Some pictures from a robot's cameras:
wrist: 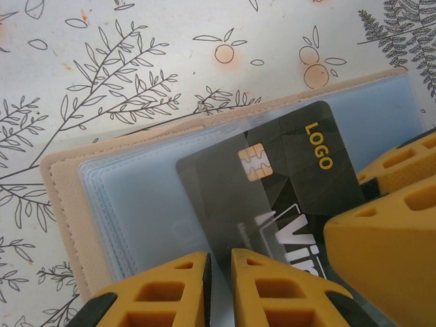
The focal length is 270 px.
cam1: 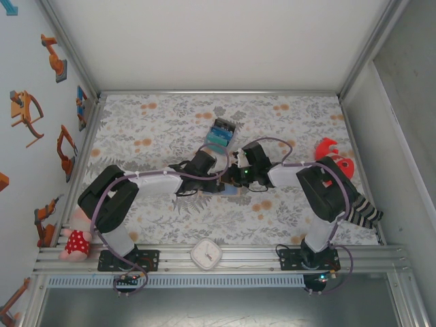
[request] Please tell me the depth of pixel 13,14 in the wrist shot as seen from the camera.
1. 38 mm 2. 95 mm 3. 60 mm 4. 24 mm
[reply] 2.
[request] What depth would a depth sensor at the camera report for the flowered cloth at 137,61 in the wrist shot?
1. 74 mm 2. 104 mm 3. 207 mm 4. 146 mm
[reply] 2.
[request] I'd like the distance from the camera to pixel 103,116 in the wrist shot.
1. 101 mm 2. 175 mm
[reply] 1.
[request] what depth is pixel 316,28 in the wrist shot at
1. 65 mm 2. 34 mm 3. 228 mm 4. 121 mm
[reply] 4.
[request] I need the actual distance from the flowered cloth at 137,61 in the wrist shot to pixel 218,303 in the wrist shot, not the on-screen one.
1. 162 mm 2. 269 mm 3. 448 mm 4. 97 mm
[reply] 4.
